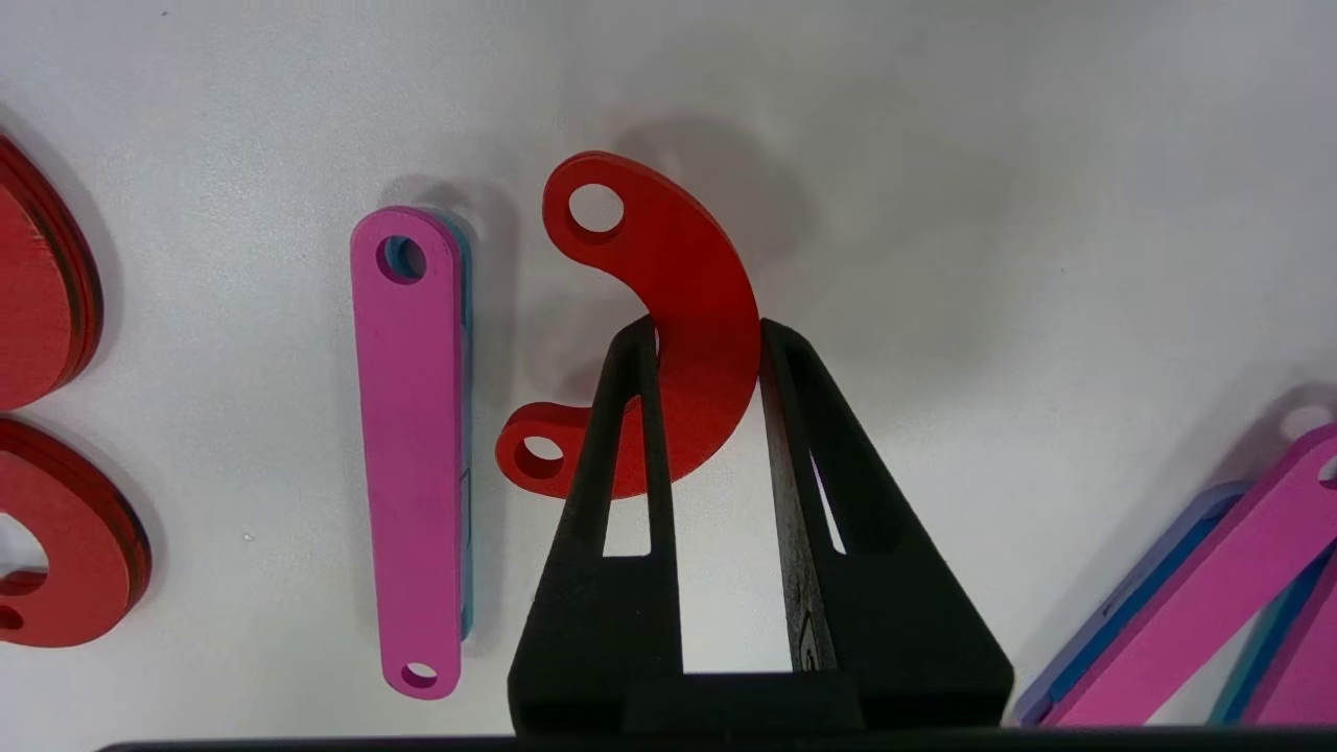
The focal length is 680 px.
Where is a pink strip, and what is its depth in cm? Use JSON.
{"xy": [409, 448], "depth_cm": 14.4}
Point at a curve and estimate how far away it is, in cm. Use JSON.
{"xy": [680, 314], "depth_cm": 12.1}
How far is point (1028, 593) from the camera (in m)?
0.165
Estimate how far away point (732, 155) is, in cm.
12.5
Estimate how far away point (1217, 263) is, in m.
0.128
